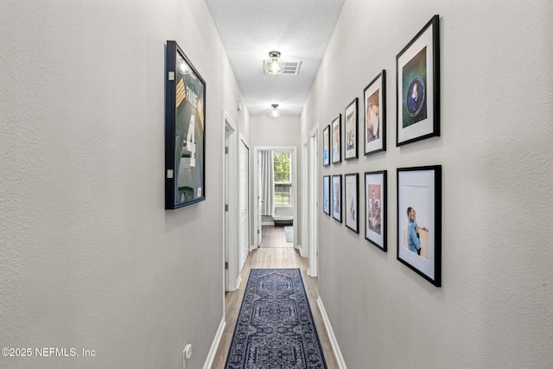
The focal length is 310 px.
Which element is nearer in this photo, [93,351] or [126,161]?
[93,351]

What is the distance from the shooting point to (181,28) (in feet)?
5.41

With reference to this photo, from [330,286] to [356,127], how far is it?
1.53 meters

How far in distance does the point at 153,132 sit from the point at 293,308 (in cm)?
263

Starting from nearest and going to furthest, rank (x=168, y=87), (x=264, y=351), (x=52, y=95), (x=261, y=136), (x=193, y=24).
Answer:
(x=52, y=95)
(x=168, y=87)
(x=193, y=24)
(x=264, y=351)
(x=261, y=136)

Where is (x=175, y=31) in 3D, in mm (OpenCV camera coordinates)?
(-505, -767, 1555)

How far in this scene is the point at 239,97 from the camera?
420 centimetres

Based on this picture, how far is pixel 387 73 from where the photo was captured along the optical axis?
54.1 inches

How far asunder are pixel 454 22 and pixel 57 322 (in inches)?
49.3

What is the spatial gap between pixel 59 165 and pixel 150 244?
1.96 feet

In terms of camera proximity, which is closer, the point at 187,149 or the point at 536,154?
the point at 536,154

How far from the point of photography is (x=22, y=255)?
0.61 meters

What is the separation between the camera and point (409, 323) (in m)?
1.14

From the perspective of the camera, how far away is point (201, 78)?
1928 mm

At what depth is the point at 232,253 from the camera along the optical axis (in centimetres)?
386

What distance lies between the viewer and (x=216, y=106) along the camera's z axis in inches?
103

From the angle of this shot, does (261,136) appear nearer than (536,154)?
No

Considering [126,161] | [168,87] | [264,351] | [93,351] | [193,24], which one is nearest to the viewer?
[93,351]

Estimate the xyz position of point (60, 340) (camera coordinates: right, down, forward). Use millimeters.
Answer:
(-497, 361, 715)

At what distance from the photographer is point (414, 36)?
109 centimetres

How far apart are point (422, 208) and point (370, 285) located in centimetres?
74

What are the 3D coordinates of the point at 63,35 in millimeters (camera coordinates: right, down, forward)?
(-499, -348, 726)

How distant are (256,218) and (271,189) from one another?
365 centimetres
